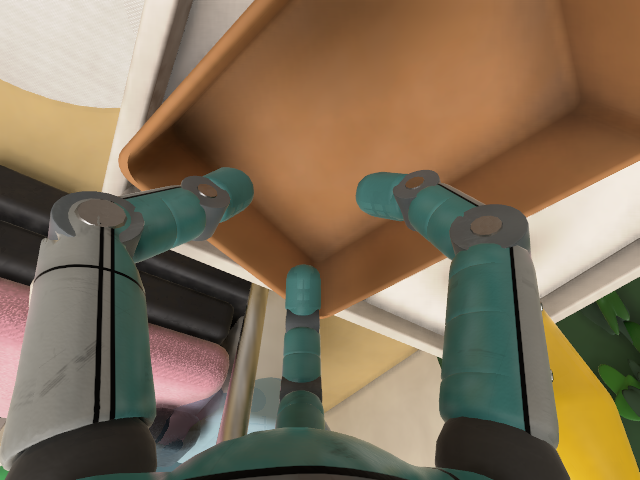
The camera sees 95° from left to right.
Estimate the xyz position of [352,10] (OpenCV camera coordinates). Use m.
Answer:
(0.020, -0.142, 0.182)

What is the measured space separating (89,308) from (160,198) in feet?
0.13

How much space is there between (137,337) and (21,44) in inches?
47.90

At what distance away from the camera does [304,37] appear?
0.19 m

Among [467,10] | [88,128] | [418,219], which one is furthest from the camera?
[88,128]

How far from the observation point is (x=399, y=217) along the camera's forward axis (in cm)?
11.1

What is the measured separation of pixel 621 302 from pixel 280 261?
3.746ft

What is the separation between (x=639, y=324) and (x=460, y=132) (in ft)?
3.69

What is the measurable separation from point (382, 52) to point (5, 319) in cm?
104.2

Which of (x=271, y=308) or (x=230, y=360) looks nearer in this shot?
(x=230, y=360)

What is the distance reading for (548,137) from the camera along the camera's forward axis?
0.710ft

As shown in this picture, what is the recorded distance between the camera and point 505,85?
0.21m

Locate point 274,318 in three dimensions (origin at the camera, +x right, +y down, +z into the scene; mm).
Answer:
(-199, 343, 1286)

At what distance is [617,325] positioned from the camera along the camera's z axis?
2.829ft

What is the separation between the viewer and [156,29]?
6.62 inches

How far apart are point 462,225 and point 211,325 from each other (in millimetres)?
1075

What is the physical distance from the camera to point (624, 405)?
31.18 inches

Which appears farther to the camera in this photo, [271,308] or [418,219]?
[271,308]

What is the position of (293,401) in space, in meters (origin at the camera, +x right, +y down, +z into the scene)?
(-0.011, 0.064, 0.117)

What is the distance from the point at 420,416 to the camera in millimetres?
1590

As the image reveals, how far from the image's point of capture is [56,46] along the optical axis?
0.81 meters

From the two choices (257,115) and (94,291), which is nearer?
(94,291)

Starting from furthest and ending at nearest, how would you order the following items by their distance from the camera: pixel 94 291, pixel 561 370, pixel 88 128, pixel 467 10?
pixel 88 128
pixel 561 370
pixel 467 10
pixel 94 291
